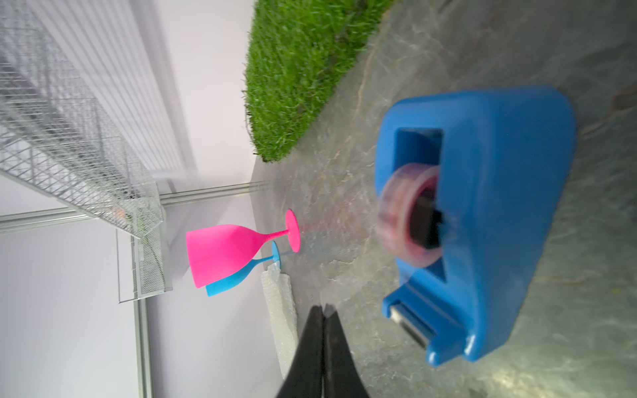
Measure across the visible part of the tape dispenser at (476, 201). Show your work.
Actual span ≈ 11.1 cm
Edge pixels: (472, 91), (483, 356)
Span in the image = √((483 − 472)² + (356 − 91)²) = 265 px
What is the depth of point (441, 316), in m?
0.110
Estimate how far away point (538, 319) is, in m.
0.100
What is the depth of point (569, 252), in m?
0.088
